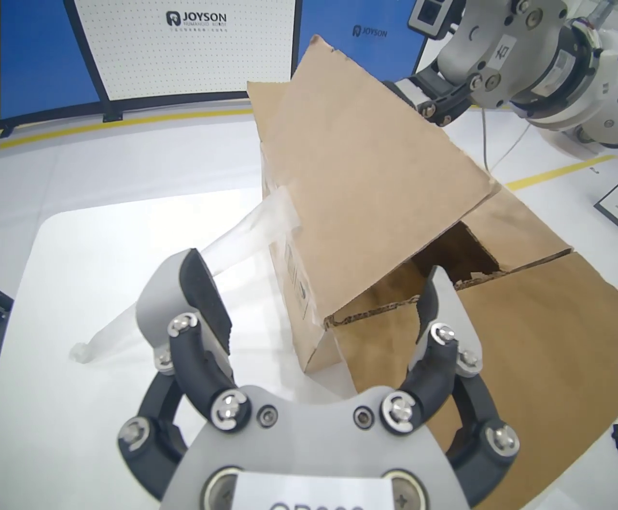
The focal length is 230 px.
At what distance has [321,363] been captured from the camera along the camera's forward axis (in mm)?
252

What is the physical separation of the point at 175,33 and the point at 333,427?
2.395 meters

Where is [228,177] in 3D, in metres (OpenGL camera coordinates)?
(-0.539, 0.497, -1.446)

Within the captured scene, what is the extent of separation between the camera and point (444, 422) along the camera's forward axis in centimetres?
11.9

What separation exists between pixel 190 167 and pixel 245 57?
1.110 meters

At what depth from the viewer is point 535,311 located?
17.2 cm

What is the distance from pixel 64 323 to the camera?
27.0 centimetres

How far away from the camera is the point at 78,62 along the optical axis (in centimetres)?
138.7

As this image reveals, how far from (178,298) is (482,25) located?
0.713ft

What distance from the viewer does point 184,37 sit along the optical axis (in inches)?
61.09

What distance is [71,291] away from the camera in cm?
29.3

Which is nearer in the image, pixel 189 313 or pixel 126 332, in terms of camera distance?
pixel 189 313

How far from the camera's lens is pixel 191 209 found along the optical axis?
411mm

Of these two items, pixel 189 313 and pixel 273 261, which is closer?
pixel 189 313

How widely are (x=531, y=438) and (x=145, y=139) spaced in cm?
220.3

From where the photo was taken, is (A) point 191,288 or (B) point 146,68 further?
(B) point 146,68

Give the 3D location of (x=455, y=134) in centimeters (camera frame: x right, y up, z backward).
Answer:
(145.4, 124.2, -229.9)

